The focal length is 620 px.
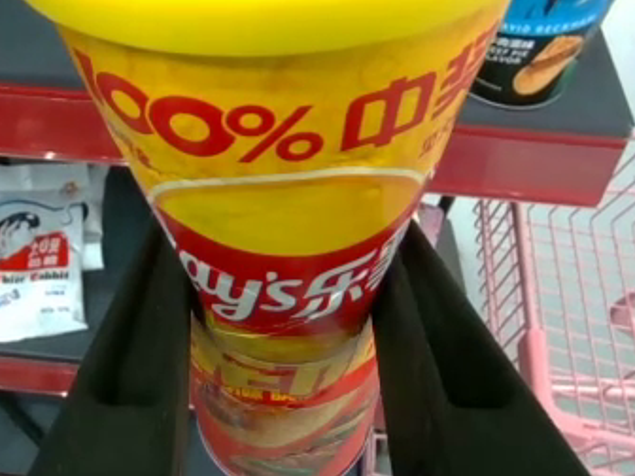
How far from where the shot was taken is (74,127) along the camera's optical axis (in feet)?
1.060

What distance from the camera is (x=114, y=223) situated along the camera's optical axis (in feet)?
2.471

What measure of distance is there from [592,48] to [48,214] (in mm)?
576

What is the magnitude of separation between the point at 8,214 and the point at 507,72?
58.7 cm

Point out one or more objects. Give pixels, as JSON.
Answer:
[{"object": "yellow chip can", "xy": [274, 186]}]

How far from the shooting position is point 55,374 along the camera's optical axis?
65.6 centimetres

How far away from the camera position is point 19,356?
647mm

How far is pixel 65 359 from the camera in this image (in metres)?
0.653

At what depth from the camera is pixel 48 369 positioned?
652 millimetres

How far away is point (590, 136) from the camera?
0.346 meters

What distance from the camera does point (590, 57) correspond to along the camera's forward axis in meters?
0.375

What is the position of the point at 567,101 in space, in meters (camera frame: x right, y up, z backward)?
(0.130, 0.072, -0.350)

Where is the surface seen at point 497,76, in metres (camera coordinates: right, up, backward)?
(0.089, 0.081, -0.329)
